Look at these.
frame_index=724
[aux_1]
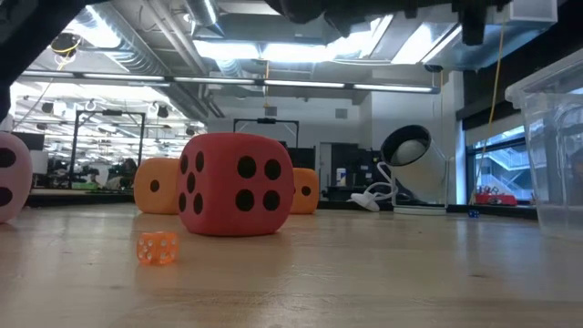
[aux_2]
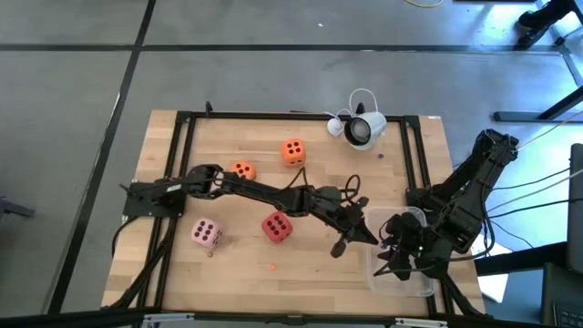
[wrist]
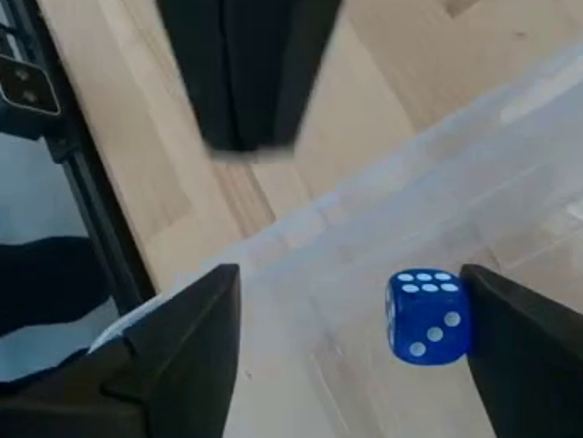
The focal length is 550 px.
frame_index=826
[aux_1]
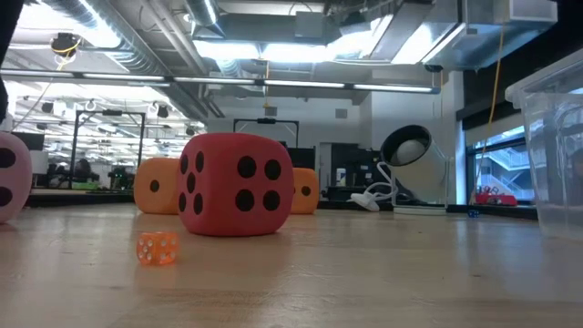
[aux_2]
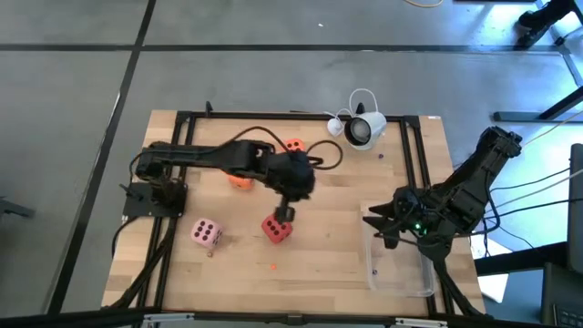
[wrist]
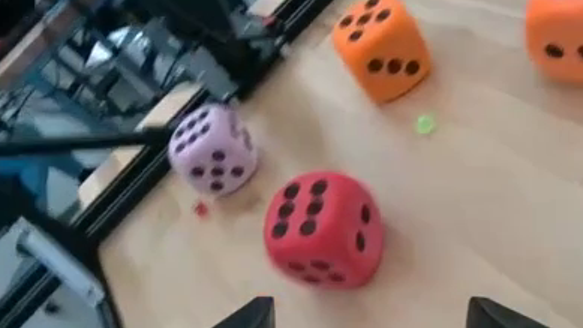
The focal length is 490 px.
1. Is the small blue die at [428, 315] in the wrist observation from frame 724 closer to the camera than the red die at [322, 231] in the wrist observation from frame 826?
yes
